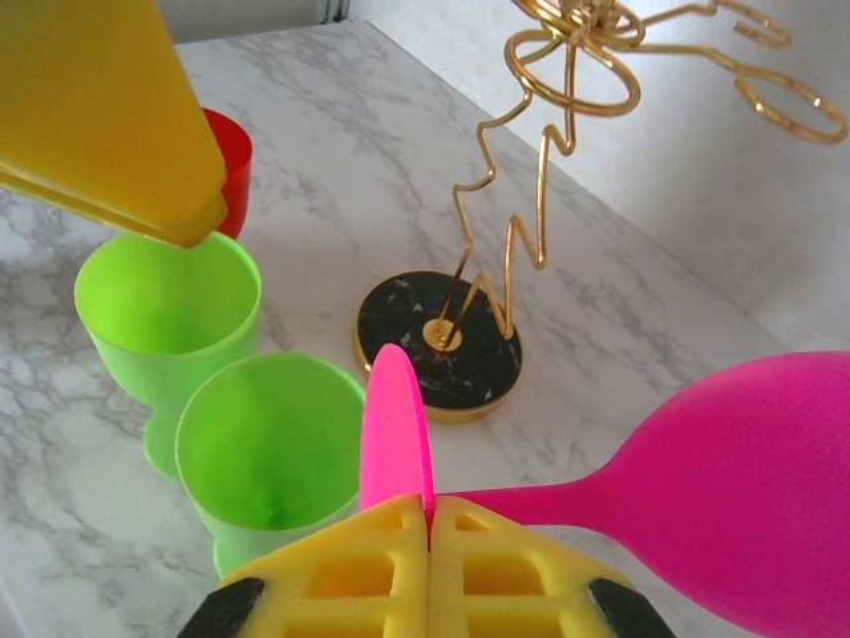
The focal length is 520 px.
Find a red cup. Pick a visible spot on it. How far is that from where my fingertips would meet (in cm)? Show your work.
Where the fingertips would meet: at (428, 525), depth ≈ 9.3 cm
Red cup: at (234, 142), depth ≈ 34.3 cm
Forward = object depth - fingertip depth = 34.3 - 9.3 = 25.0 cm
Right of the fingertips ≈ -12.6 cm
Down from the fingertips ≈ -15.5 cm
Straight-line distance = sqrt(forward^2 + right^2 + down^2) = sqrt(25.0^2 + (-12.6)^2 + (-15.5)^2) = 32.0 cm
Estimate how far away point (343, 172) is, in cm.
60.1
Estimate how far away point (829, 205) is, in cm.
52.3
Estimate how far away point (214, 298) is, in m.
0.294
